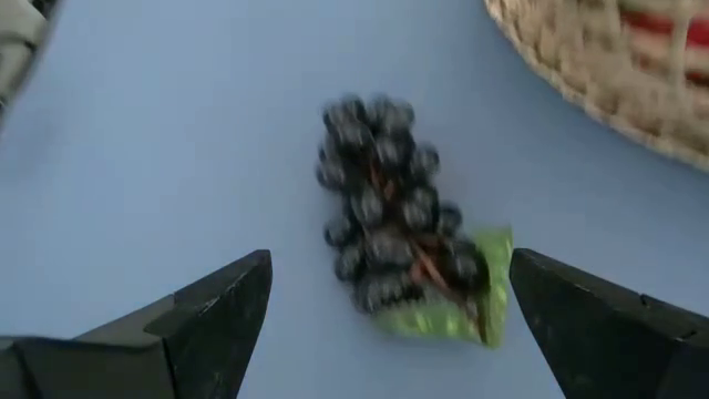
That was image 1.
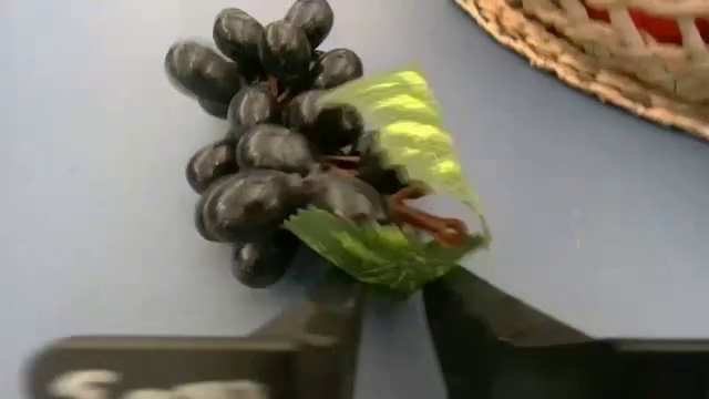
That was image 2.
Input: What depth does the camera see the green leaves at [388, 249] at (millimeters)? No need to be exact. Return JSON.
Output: {"result_mm": 85}
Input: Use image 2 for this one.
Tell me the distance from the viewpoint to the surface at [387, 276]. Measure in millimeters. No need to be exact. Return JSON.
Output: {"result_mm": 90}
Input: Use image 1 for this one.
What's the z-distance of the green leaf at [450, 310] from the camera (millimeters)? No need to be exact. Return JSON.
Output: {"result_mm": 148}
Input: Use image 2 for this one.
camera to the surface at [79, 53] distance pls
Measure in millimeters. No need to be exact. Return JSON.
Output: {"result_mm": 189}
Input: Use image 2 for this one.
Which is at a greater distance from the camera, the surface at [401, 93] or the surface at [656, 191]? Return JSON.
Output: {"result": "surface at [656, 191]"}
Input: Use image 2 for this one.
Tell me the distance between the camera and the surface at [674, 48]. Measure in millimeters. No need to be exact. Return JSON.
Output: {"result_mm": 134}
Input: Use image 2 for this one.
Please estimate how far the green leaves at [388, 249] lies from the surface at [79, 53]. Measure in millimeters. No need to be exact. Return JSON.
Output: {"result_mm": 207}
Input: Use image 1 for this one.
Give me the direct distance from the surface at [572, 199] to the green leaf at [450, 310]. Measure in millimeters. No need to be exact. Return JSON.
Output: {"result_mm": 106}
